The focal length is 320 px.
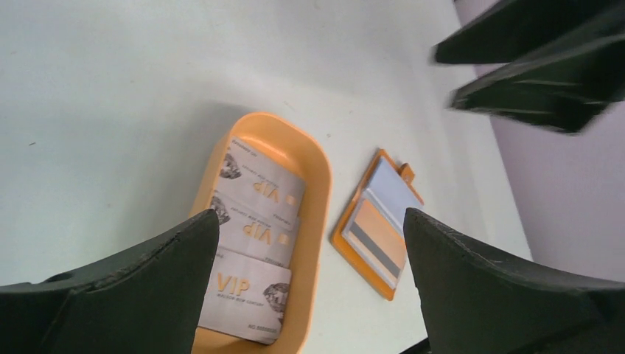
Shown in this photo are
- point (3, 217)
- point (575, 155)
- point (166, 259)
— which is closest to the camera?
point (166, 259)

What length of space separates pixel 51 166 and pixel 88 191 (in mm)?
25

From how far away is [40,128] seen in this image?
19.8 cm

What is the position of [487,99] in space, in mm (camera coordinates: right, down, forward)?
(106, -48, 192)

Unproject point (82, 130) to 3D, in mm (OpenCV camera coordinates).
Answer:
(-157, -32, 212)

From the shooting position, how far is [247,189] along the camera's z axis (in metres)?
0.265

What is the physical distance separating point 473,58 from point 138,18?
26.7 centimetres

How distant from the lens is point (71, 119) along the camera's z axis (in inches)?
8.28

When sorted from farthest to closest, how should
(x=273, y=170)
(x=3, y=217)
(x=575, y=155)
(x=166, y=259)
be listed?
1. (x=575, y=155)
2. (x=273, y=170)
3. (x=3, y=217)
4. (x=166, y=259)

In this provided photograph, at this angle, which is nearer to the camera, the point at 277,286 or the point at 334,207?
the point at 277,286

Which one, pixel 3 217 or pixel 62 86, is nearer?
pixel 3 217

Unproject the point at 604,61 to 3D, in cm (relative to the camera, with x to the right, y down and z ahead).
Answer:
(15.6, -6.3, 16.8)

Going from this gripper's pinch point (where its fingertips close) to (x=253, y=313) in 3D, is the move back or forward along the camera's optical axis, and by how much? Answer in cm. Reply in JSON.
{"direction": "forward", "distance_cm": 8.9}

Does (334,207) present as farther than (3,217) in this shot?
Yes

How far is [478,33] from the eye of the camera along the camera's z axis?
21.9cm

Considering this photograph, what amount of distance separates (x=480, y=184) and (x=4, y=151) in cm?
63.9

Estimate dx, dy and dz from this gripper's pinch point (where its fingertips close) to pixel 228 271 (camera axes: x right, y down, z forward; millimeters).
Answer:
(-62, 52, 86)

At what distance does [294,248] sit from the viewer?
28.2cm

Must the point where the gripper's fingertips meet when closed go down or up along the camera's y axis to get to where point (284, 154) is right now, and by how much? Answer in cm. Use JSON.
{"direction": "up", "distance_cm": 4.1}

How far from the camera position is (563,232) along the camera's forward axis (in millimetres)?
667

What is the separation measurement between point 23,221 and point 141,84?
0.122 m

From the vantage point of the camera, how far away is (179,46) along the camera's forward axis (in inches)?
10.83

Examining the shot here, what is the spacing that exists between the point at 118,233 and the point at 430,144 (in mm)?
442

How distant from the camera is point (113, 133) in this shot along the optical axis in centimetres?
22.4

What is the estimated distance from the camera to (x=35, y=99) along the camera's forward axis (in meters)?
0.201

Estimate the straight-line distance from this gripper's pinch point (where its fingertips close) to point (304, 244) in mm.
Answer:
131
